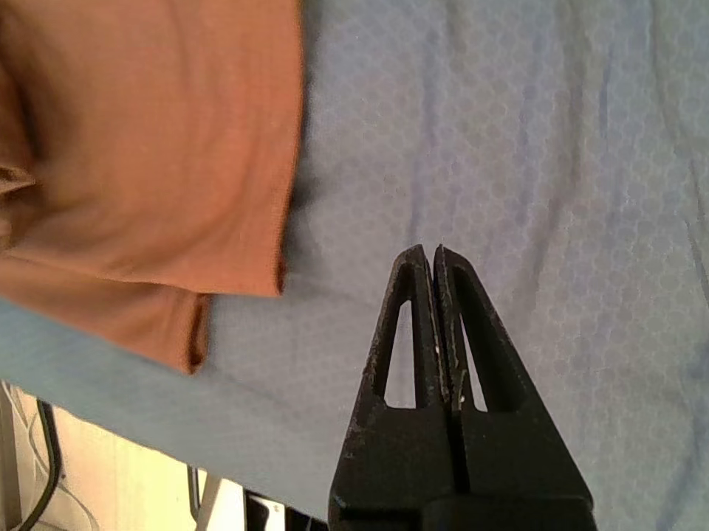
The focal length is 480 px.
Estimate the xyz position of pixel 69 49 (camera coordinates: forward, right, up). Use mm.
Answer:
(265, -153, 116)

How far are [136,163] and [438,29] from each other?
17.4cm

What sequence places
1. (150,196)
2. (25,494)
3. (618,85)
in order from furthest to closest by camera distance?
(25,494)
(150,196)
(618,85)

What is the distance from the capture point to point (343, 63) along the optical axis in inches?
8.31

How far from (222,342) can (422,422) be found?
216 mm

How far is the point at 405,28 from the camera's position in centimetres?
19.7

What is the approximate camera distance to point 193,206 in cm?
25.5

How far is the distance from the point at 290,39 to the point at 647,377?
21.0cm

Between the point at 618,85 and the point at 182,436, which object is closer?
the point at 618,85

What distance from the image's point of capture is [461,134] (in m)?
0.196

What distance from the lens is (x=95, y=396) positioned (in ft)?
1.123

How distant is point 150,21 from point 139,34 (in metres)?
0.010

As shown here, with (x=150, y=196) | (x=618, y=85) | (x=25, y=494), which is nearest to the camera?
(x=618, y=85)

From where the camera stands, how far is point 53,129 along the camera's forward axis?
0.284 meters

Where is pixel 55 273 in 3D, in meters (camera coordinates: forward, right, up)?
(0.300, -0.181, -0.005)

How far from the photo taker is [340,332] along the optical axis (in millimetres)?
240

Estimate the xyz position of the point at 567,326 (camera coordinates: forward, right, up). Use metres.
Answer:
(0.191, 0.089, -0.025)

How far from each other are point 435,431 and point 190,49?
0.749ft

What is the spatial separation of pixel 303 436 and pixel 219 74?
19.3 centimetres

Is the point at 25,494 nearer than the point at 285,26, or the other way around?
the point at 285,26

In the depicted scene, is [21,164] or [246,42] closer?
[246,42]

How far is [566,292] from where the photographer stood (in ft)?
0.619

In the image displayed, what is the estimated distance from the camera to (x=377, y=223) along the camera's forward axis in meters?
0.220
